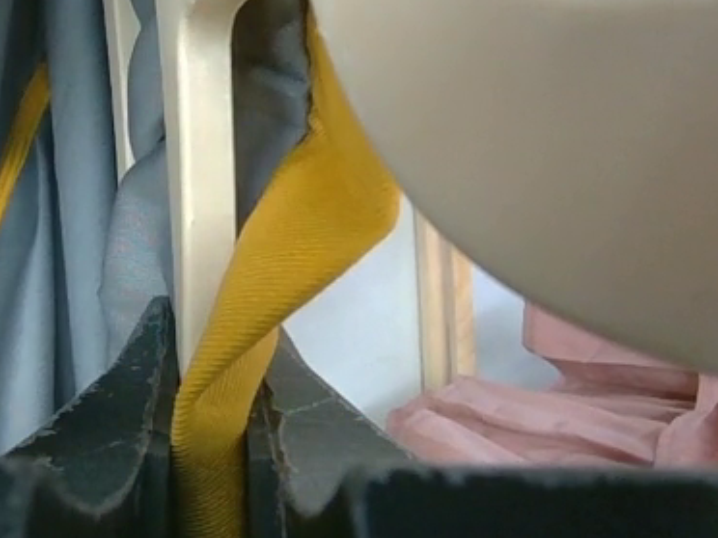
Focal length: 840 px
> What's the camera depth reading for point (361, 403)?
0.581 m.
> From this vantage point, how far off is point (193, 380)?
0.092 m.
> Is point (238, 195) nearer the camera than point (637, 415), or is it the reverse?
Point (238, 195).
